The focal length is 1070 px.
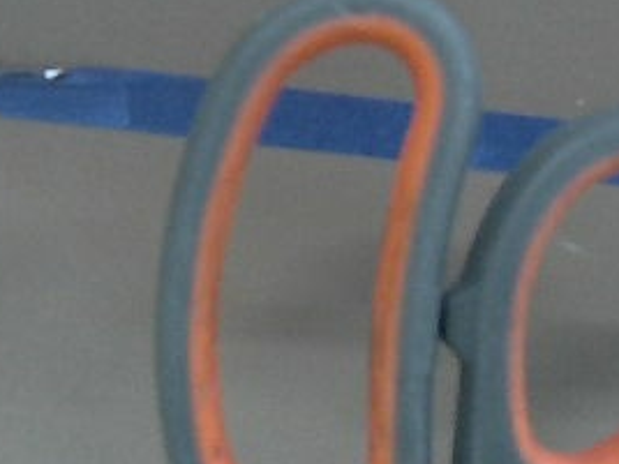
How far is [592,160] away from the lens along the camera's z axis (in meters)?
0.14

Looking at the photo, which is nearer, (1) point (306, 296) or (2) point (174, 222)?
(2) point (174, 222)

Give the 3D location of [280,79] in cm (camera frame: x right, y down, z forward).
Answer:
(-0.4, -2.1, 15.0)

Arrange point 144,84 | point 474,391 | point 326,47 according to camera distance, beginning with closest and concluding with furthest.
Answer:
1. point 474,391
2. point 326,47
3. point 144,84

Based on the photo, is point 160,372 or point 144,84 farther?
point 144,84

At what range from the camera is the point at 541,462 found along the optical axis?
0.13 m

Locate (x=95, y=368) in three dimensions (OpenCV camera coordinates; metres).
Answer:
(-0.036, 0.023, 0.181)

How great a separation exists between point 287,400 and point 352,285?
2.3 centimetres

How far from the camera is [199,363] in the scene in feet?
0.47

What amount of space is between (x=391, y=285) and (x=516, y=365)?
0.061 feet

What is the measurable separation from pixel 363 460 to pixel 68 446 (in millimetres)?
51

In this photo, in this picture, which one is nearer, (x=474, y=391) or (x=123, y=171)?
(x=474, y=391)

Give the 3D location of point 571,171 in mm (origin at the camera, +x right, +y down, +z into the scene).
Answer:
(34, -8, 139)

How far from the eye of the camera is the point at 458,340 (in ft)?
0.43

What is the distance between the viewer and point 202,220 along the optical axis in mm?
146

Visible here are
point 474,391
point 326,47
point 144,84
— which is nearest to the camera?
point 474,391

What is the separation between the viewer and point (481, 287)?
0.13 metres

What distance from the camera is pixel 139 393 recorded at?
7.15 inches

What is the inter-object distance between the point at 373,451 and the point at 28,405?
0.07 metres

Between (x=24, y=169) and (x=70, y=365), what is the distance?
3.3 centimetres

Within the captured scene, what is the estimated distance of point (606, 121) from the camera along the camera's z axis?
14.1 centimetres

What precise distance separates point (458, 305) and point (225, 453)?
0.04 m

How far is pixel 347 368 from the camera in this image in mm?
183
